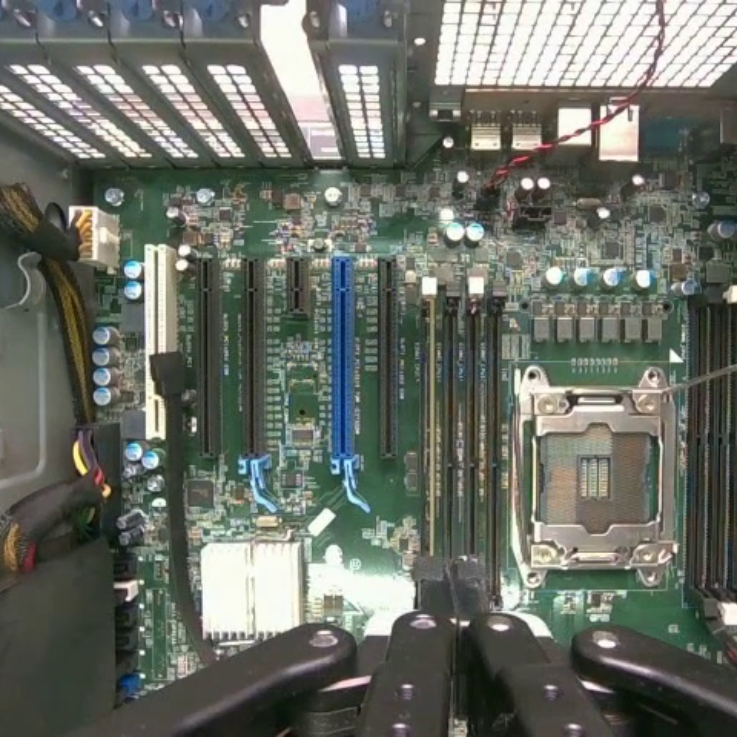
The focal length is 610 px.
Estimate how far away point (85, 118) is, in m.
0.22
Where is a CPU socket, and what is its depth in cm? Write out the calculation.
Position in the image: (598, 444)
Endpoints: (594, 387), (594, 568)
Apparent size = 568 − 387 = 181 px
Real size ≈ 8.4 cm
Depth = focal length × real size / apparent size = 610 × 8.4 / 181 = 28.3 cm
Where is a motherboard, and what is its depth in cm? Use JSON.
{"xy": [441, 360], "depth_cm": 28.0}
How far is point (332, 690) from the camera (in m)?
0.09
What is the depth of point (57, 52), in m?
0.17
